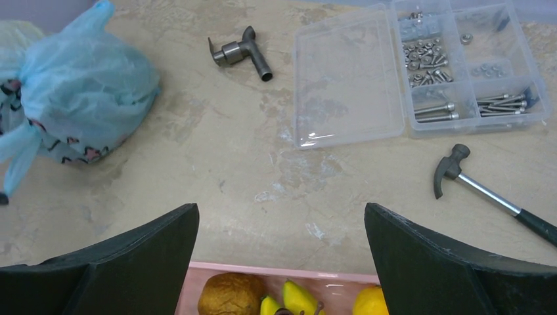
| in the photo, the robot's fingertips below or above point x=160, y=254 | above |
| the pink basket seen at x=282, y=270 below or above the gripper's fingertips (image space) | below |
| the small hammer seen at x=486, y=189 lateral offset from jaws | right: 21.5 centimetres |
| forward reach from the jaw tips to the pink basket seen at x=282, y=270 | 2.0 centimetres |
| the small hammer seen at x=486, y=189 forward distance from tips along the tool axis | 9.9 centimetres |
